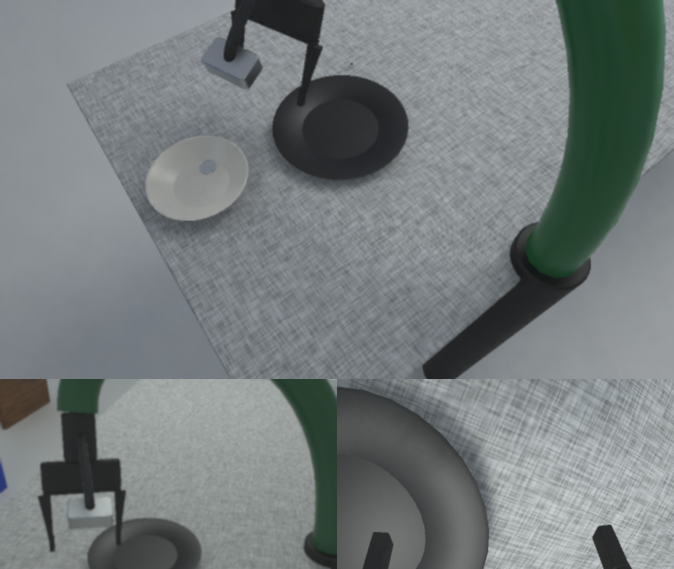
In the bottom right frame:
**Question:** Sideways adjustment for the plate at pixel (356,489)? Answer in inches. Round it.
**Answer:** Roughly 4 inches left for the plate at pixel (356,489).

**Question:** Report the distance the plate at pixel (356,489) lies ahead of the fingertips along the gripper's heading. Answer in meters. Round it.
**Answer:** 0.05 meters or so.

